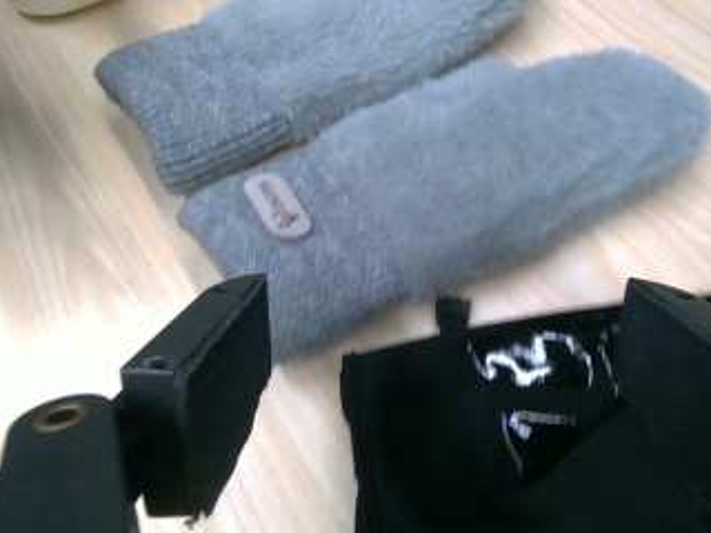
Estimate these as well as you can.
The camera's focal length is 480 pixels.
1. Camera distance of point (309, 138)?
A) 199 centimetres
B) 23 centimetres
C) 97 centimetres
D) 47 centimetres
B
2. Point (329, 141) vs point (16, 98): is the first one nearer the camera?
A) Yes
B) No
A
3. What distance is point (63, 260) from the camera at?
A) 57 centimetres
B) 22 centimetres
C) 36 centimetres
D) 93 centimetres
B
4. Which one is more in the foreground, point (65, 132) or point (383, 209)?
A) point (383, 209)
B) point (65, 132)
A
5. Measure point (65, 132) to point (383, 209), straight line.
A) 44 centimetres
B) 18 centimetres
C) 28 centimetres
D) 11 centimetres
B
